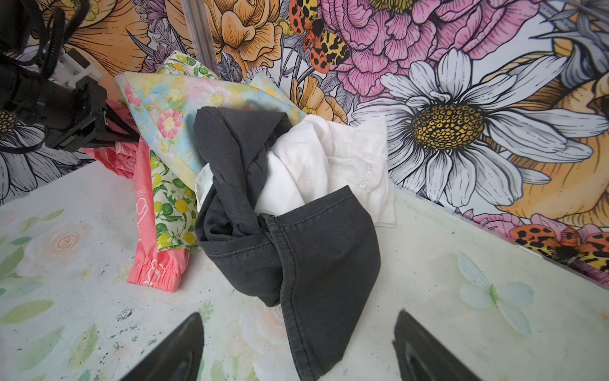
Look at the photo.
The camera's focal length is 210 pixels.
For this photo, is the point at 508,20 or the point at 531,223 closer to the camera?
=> The point at 508,20
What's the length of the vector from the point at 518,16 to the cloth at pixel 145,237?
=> 550 mm
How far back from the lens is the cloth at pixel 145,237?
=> 305 mm
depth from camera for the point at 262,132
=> 309 mm
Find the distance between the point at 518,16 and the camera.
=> 257 mm
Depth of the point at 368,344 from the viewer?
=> 271 mm
